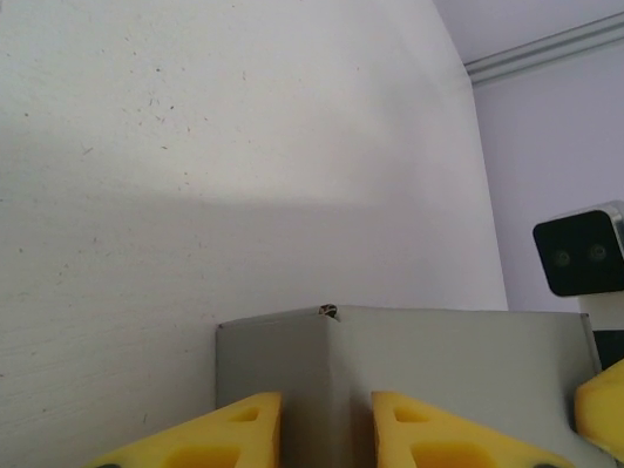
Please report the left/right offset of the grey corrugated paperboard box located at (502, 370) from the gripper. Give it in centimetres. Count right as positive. 5.2
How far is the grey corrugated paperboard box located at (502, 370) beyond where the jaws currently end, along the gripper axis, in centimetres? 3.1
